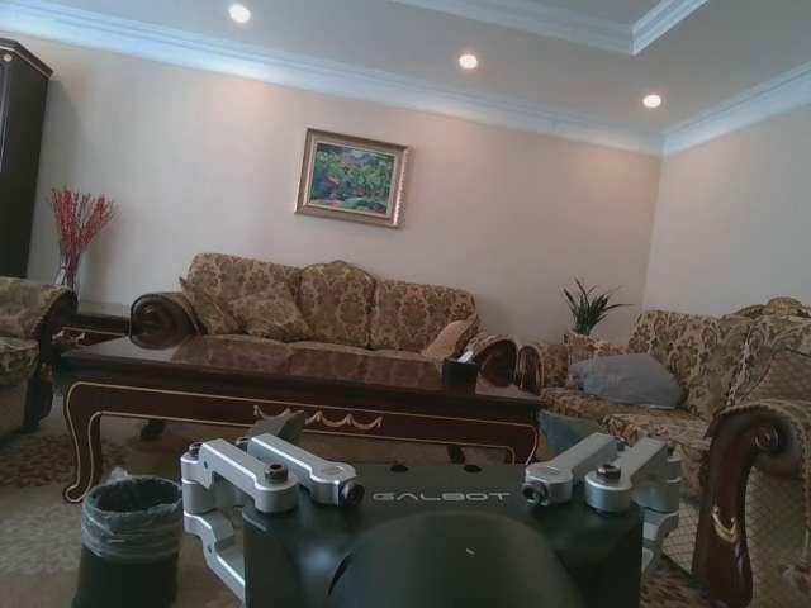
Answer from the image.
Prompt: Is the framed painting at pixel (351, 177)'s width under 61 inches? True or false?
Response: True

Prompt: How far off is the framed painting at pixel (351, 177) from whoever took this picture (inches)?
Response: 149.1 inches

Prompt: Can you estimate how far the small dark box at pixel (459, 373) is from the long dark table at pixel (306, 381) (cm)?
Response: 63.7 centimetres

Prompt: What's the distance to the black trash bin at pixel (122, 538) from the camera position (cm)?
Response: 109.8 centimetres

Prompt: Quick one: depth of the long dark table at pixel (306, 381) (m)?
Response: 1.726 metres

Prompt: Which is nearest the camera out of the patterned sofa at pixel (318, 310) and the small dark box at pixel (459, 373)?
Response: The small dark box

